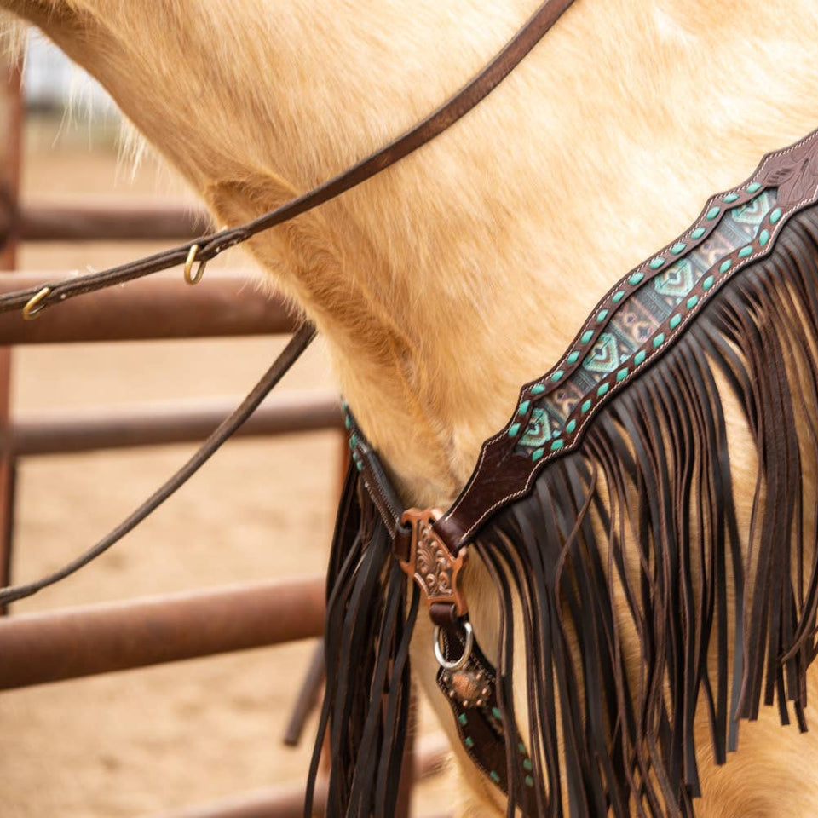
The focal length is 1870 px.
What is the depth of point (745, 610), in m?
1.26
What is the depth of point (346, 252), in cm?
128.2
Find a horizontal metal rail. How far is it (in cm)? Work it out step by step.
Pixel: (168, 424)
Opposite edges: (10, 436), (340, 409)
Size in the image = sqrt((340 - 10)^2 + (436 - 409)^2) = 331 px
Physical size: about 43.7 cm
Depth = focal length * physical size / size in the image = 1870 * 43.7 / 331 = 246.9 cm
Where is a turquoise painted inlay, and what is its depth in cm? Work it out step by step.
Pixel: (642, 318)
Opposite edges: (516, 448), (770, 187)
Size in the image = sqrt((770 - 516)^2 + (448 - 187)^2) = 364 px
Physical size: about 24.1 cm
Depth = focal length * physical size / size in the image = 1870 * 24.1 / 364 = 123.8 cm
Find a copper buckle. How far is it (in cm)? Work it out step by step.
Pixel: (433, 560)
Opposite edges: (411, 509), (457, 615)
Size in the image = sqrt((457 - 411)^2 + (615 - 509)^2) = 116 px
Physical size: about 8.1 cm
Depth = focal length * physical size / size in the image = 1870 * 8.1 / 116 = 130.6 cm
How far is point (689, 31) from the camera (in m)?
1.28
